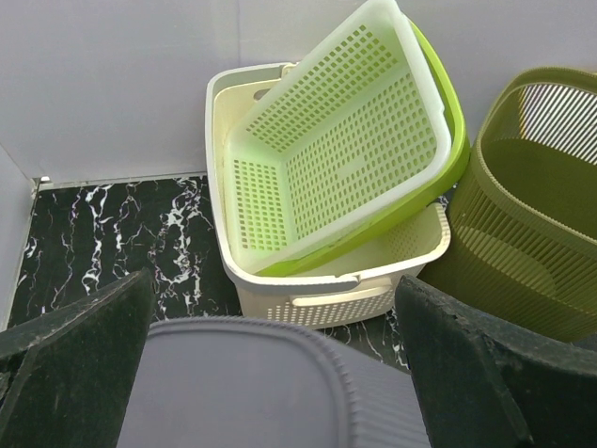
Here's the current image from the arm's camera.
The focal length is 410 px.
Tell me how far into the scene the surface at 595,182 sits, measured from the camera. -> 54.5 centimetres
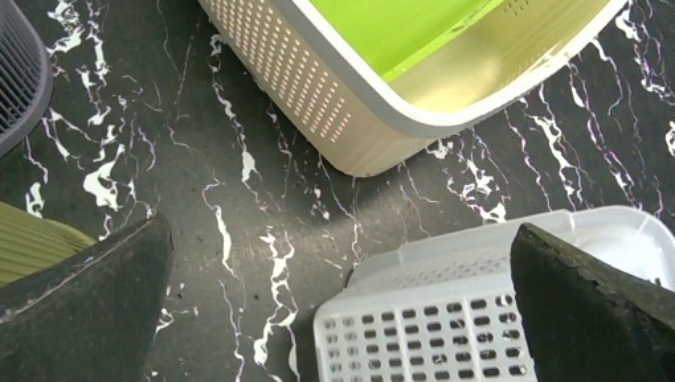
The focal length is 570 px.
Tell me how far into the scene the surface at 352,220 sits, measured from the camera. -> 53.5 centimetres
